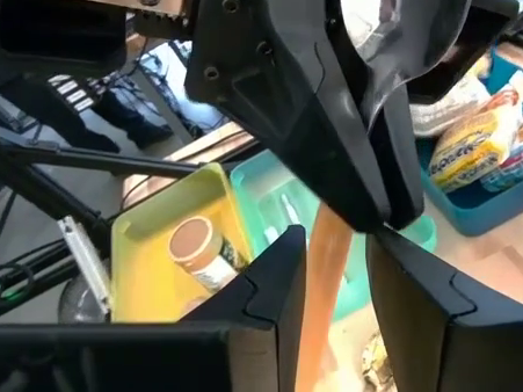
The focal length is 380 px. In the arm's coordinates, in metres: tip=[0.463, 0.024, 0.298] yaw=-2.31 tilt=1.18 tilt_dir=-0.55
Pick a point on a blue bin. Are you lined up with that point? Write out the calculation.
Blue bin: at (499, 207)
Going straight down, the gripper lands at: (343, 245)
Error right in the image ≈ 0.087 m
Error up in the image ≈ 0.186 m
Image right, in the arm's axes = (cos(yaw), sin(yaw)) = (cos(-2.31), sin(-2.31)) = (-0.674, -0.739)
Image up, in the arm's axes = (-sin(yaw), cos(yaw)) = (0.739, -0.674)
Move = error right * image right + error up * image up = 0.087 * (-0.674, -0.739) + 0.186 * (0.739, -0.674) = (0.079, -0.190) m
Target = tip + move = (0.463, 0.024) + (0.079, -0.190) = (0.542, -0.166) m
Distance to move = sqrt(0.079^2 + (-0.190)^2) = 0.206 m
Lined up (within 0.02 m)? 0.206 >= 0.02, so no
